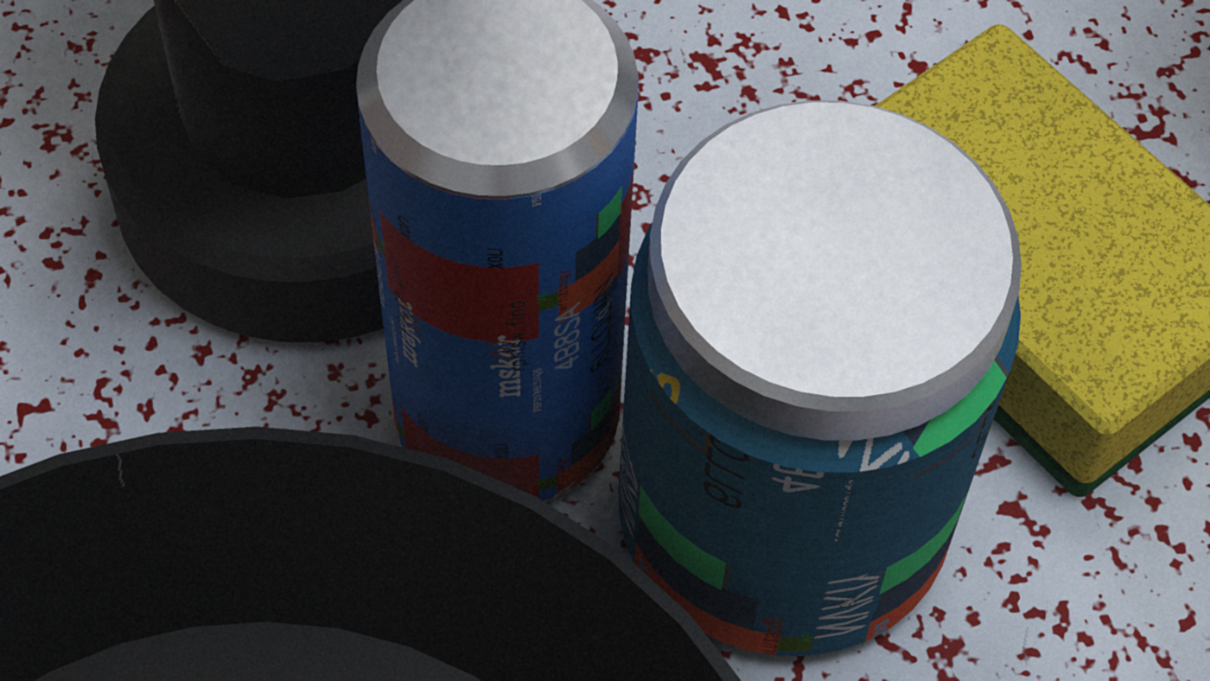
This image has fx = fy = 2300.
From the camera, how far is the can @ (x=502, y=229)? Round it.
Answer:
Maybe 0.43 meters.
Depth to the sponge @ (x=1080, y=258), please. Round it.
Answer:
I'd say 0.53 meters.
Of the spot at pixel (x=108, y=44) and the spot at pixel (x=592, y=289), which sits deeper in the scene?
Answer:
Probably the spot at pixel (x=108, y=44).
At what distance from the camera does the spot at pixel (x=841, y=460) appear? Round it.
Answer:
Somewhere near 0.43 meters.
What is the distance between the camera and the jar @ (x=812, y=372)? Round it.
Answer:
It's roughly 0.42 meters from the lens.
